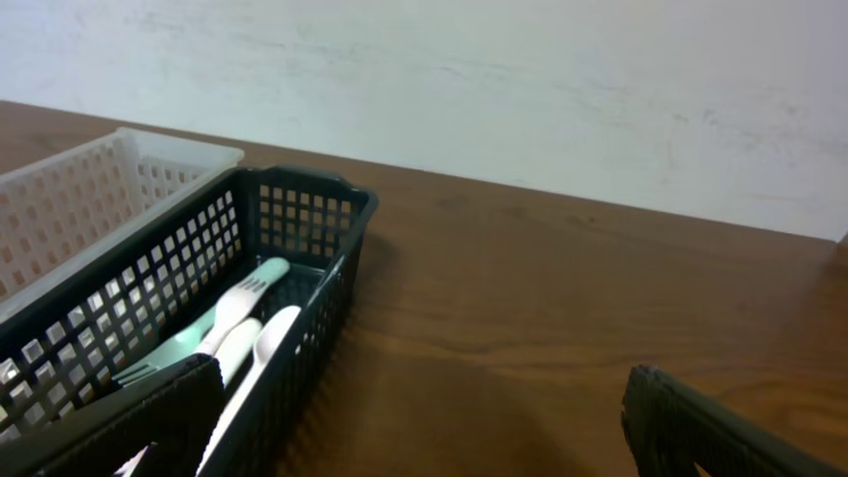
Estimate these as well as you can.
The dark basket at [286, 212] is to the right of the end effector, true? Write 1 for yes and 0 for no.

0

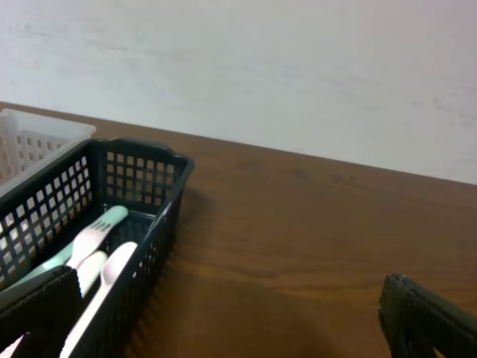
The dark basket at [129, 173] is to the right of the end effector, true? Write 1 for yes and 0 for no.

0

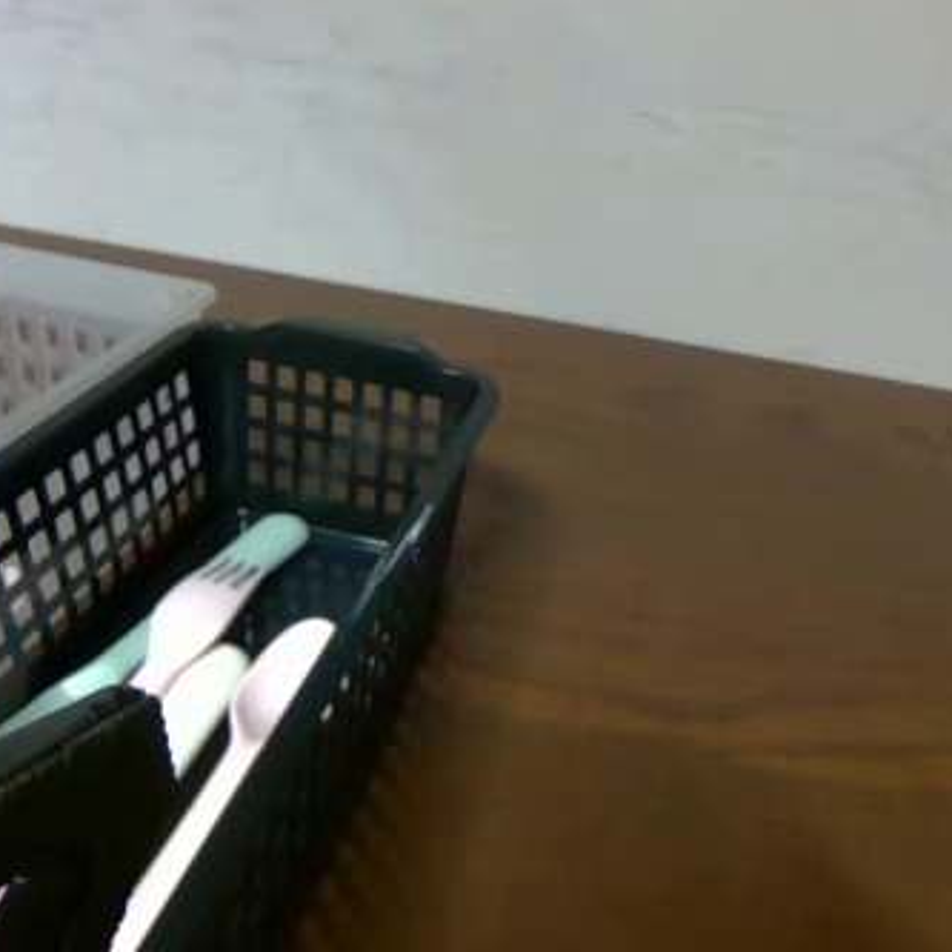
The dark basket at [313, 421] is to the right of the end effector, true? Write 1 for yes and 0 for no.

0

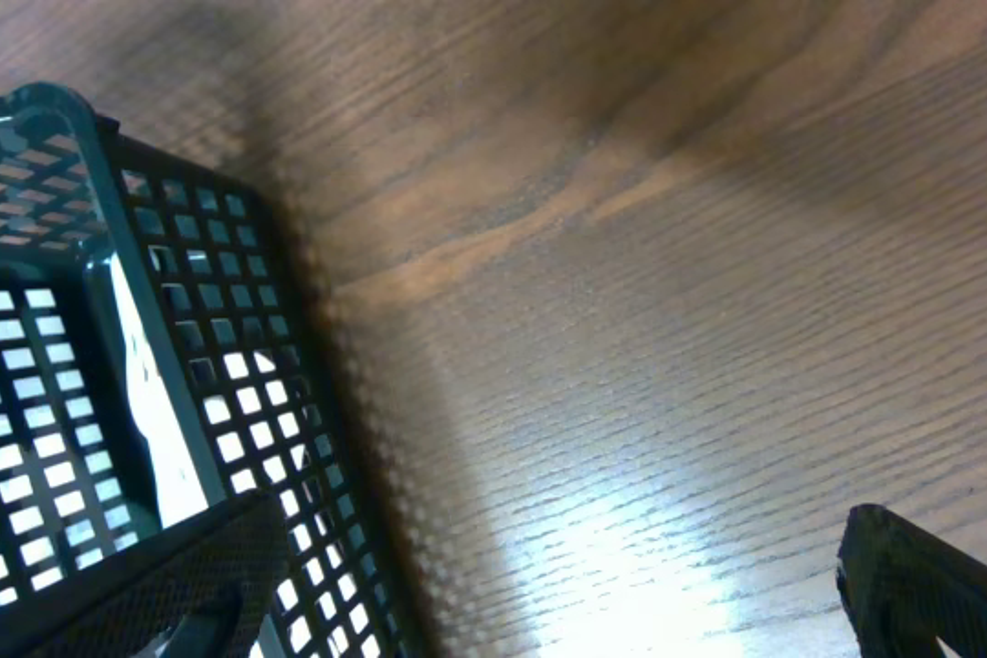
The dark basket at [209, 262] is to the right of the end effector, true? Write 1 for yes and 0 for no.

0

